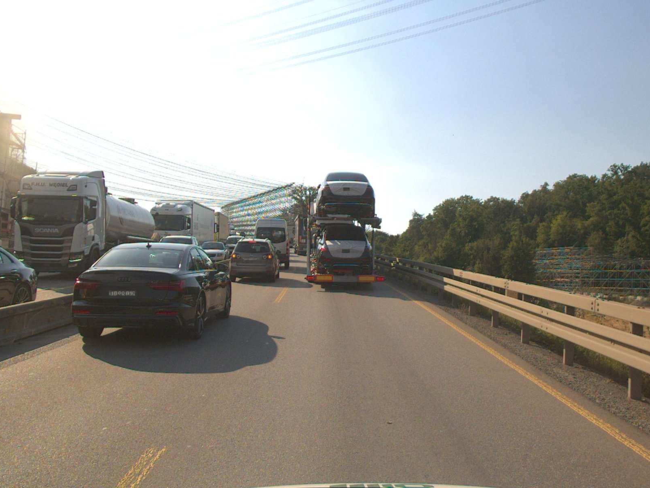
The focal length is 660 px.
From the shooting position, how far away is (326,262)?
20.8 meters

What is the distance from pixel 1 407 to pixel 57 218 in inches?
735

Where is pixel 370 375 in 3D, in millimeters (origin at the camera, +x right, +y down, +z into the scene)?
(527, 1450, 7610)

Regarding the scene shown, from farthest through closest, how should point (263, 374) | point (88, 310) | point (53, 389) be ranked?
point (88, 310)
point (263, 374)
point (53, 389)

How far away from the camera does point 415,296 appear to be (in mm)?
18833

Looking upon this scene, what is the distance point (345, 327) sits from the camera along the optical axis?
11878 millimetres

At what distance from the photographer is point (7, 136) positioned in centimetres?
4233

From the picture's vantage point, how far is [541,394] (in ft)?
21.2

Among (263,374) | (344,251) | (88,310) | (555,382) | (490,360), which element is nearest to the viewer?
(555,382)

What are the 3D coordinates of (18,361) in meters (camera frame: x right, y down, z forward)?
(-3.84, 1.40, 8.37)

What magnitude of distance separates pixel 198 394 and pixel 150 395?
0.46 metres

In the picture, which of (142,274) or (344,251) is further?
(344,251)

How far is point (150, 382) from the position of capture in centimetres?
729

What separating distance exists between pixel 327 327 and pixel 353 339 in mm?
1584

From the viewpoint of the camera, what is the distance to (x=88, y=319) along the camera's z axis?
919 centimetres

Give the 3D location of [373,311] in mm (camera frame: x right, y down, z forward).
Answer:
(1102, 1448, 14825)

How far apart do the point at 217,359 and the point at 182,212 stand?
35944 millimetres

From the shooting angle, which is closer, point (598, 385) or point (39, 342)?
point (598, 385)

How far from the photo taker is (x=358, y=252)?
20725 mm

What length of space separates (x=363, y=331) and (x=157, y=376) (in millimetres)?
4683

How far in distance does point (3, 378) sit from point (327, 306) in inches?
359

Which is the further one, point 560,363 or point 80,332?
point 80,332

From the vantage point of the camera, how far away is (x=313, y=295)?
19306mm
